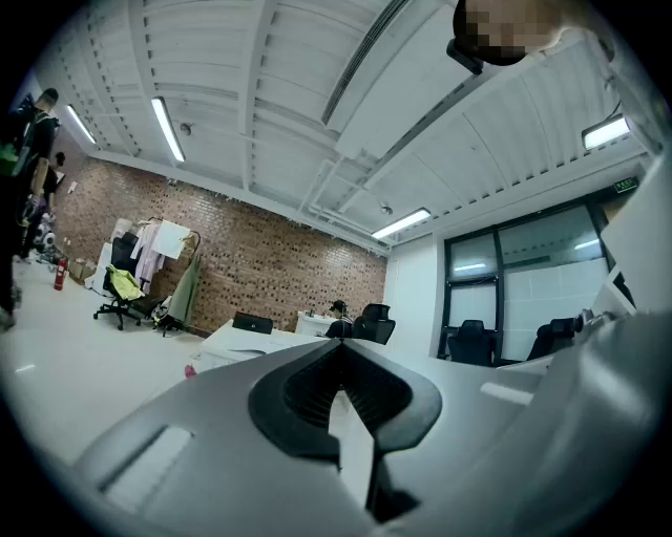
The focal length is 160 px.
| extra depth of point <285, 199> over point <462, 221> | 0.76 m |
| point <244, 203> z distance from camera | 2.55 m |
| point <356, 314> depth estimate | 3.16 m |
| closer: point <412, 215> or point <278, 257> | point <412, 215> |
